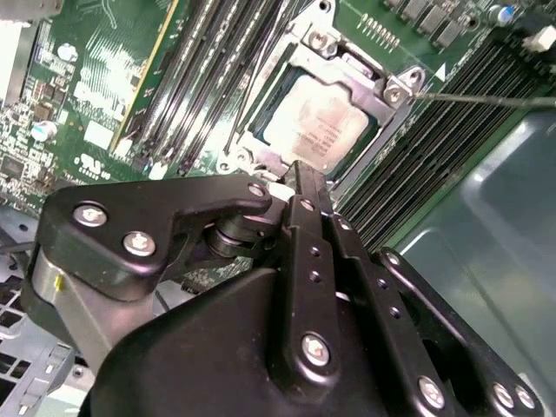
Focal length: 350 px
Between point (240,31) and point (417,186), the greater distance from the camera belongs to point (417,186).
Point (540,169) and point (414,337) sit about five inches from each other.
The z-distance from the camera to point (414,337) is three inches.
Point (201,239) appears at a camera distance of four inches.
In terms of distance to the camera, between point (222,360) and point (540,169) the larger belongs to point (540,169).
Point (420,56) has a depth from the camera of seven inches.
